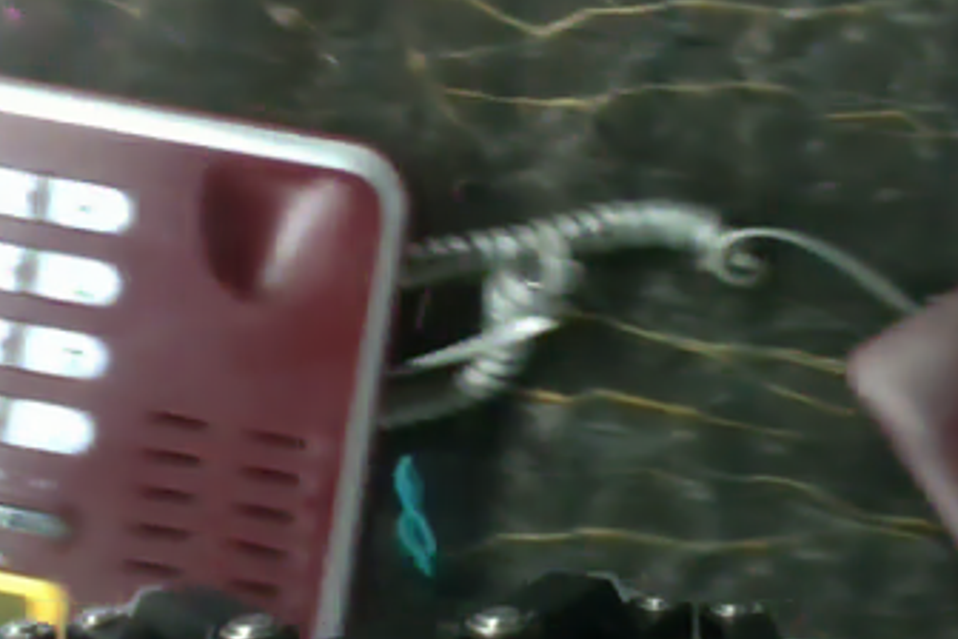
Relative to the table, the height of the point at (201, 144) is 4.1 cm.
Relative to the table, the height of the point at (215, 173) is 4.2 cm.
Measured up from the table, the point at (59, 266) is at 4.5 cm.
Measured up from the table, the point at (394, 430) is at 0.0 cm.
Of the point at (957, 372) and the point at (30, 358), the point at (957, 372) is lower.
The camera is 35.0 cm above the table.
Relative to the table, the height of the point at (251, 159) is 4.1 cm.
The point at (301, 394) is 4.6 cm above the table.
